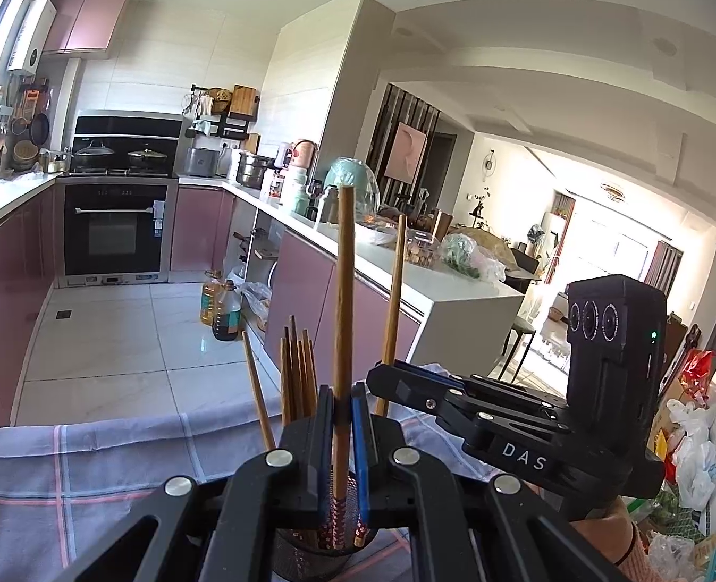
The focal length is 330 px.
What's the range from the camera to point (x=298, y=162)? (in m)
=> 1.76 metres
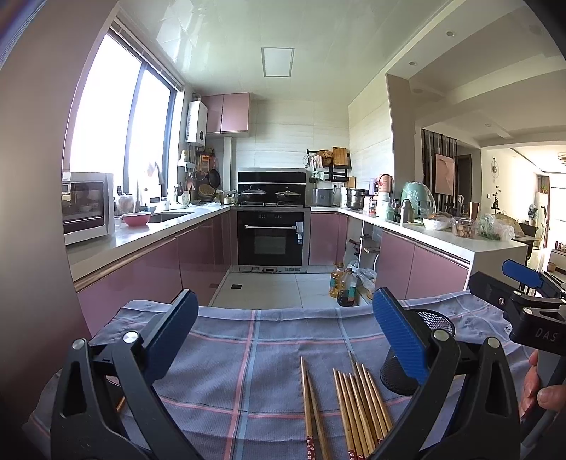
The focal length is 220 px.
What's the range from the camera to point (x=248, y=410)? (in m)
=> 0.17 metres
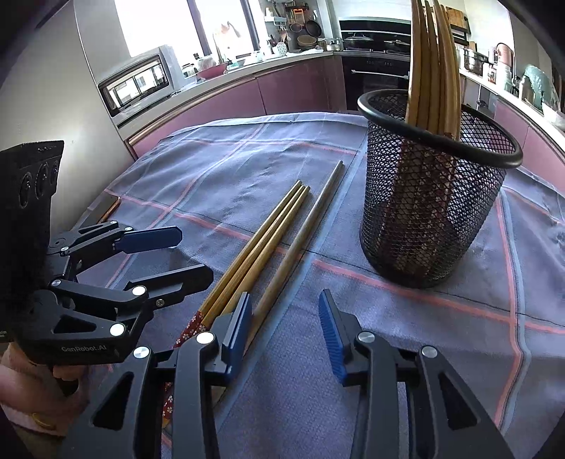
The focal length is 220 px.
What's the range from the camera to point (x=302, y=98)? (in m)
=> 1.32 metres
